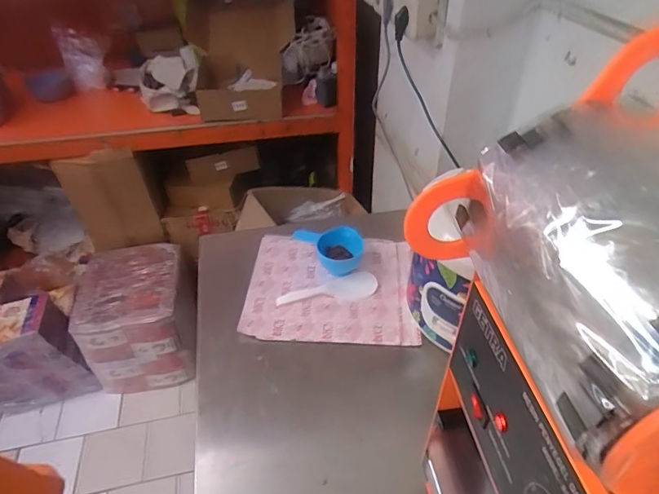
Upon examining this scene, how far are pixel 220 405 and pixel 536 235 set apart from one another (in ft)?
2.094

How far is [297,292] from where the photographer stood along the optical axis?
32.94 inches

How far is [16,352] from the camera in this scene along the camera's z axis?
1.544 meters

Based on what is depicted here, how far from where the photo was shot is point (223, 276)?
1.158 m

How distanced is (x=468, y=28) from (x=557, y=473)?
873mm

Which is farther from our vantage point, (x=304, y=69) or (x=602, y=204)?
(x=304, y=69)

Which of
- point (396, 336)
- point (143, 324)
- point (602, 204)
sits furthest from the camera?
point (143, 324)

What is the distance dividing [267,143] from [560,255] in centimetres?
155.5

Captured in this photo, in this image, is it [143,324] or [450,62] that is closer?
[450,62]

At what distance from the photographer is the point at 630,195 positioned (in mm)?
165

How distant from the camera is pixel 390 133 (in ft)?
4.749

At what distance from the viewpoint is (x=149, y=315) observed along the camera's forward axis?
1540 millimetres

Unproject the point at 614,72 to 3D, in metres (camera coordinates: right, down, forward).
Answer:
(0.129, -0.079, 0.208)

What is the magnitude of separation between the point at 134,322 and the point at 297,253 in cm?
85.6

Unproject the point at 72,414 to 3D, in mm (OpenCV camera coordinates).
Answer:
(-977, 639, 1743)

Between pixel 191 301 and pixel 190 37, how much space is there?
118.8cm

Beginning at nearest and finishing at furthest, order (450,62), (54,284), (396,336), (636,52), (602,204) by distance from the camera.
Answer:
(602,204), (636,52), (396,336), (450,62), (54,284)

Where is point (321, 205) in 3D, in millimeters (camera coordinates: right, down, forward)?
(-29, -156, 1695)

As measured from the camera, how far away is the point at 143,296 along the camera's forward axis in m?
1.621

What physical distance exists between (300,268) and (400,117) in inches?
27.89

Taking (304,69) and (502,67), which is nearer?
(502,67)

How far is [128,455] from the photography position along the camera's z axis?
1.556 meters

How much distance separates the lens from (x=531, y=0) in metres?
0.855
